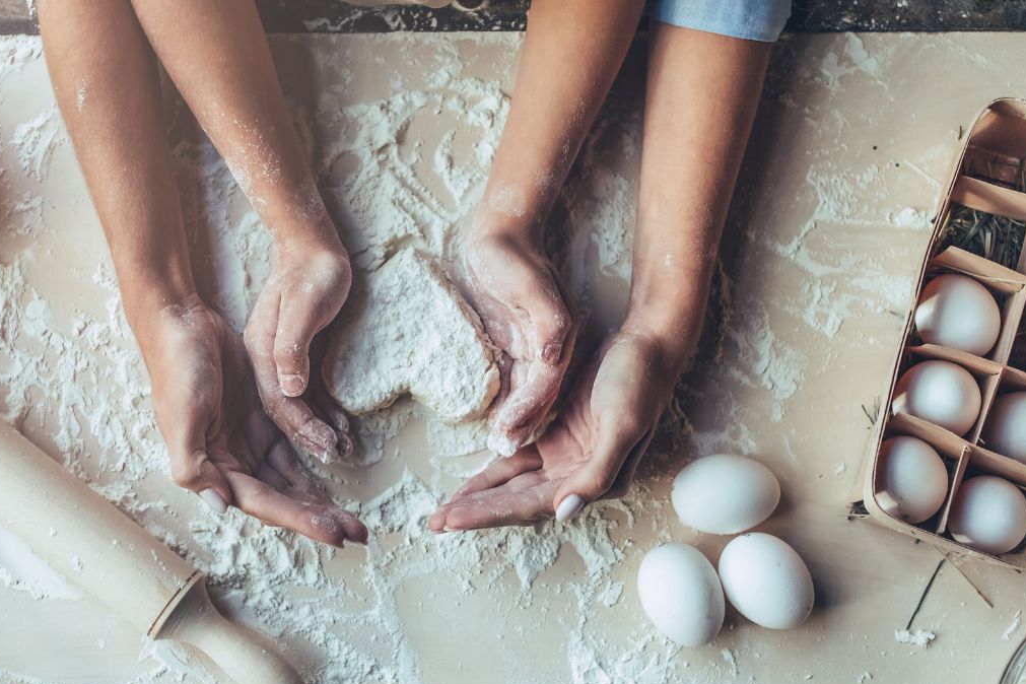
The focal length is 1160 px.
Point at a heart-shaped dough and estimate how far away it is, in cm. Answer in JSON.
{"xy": [411, 344], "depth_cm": 59.7}
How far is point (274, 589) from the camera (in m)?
0.618
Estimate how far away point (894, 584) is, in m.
0.613
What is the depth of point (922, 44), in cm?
64.6
